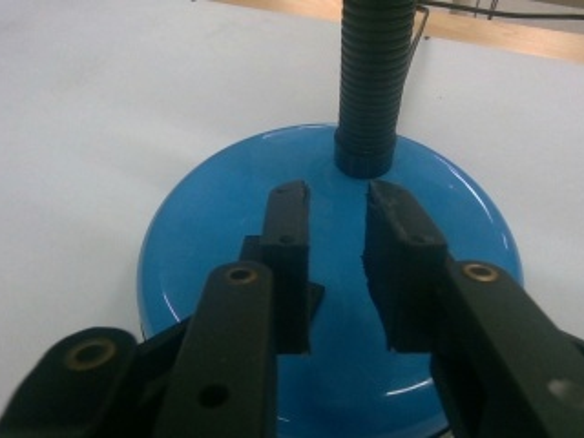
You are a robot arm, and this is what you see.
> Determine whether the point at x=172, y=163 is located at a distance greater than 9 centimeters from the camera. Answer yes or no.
yes
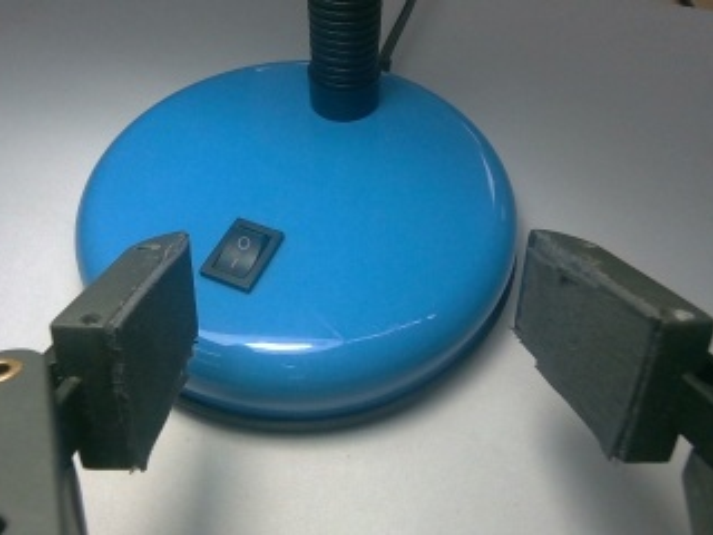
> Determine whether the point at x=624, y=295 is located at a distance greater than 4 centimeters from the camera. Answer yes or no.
yes
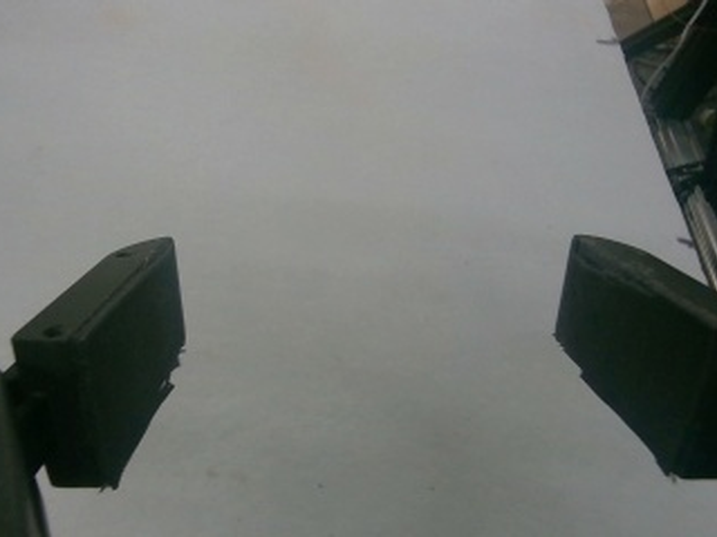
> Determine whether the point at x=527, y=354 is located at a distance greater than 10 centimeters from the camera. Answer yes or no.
yes
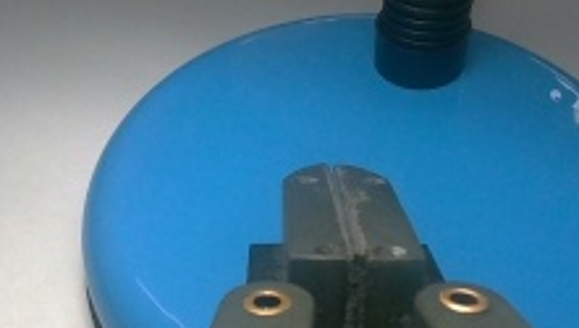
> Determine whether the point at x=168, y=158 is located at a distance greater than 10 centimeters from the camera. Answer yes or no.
yes
